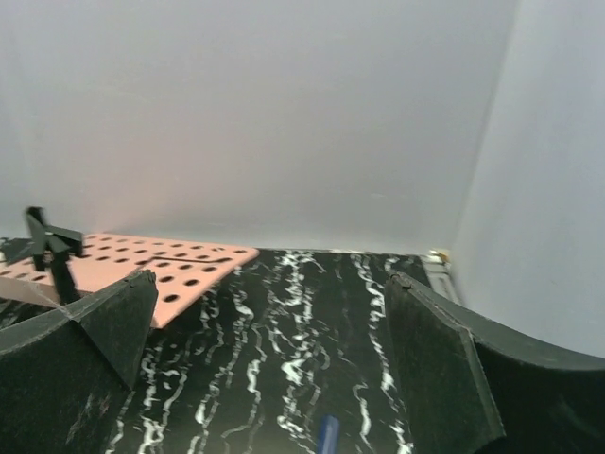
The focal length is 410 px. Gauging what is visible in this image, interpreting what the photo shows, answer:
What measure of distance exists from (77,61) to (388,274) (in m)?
0.64

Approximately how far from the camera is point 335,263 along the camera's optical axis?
0.77 m

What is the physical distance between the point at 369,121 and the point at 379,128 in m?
0.02

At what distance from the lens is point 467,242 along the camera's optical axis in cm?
73.9

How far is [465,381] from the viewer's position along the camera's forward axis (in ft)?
0.27

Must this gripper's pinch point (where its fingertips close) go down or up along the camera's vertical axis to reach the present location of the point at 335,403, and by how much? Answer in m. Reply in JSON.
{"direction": "down", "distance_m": 0.200}

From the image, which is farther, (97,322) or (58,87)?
(58,87)

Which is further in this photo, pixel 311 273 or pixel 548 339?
pixel 311 273

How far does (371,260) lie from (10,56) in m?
0.71

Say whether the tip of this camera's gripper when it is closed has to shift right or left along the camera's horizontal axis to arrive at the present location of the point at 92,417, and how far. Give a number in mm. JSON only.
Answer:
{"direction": "left", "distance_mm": 40}

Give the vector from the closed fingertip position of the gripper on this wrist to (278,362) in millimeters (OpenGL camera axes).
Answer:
(-20, -167, -411)

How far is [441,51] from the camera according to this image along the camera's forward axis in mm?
644

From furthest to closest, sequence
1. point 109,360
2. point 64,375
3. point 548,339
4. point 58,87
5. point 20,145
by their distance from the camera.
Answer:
point 20,145, point 58,87, point 548,339, point 109,360, point 64,375

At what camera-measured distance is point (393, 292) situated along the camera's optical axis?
0.454 ft

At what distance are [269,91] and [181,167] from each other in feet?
0.71

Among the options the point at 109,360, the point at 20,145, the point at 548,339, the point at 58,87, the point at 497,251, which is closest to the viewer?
the point at 109,360

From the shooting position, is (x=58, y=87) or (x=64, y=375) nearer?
(x=64, y=375)

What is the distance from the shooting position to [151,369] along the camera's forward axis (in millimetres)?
537

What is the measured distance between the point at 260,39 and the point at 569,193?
1.568ft

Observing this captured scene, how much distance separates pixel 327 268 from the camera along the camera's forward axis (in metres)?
0.75

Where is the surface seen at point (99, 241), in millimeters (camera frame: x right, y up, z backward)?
(-382, -27, -756)

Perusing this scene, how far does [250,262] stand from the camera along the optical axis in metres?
0.76

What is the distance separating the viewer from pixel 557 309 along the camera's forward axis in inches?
18.74

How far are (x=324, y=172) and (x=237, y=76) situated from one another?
0.22 meters

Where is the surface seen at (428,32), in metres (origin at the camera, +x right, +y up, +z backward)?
(0.192, 0.296, -0.631)

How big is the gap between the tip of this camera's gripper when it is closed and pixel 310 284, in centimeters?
56.7

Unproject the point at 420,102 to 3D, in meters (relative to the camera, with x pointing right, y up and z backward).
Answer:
(0.194, 0.205, -0.684)
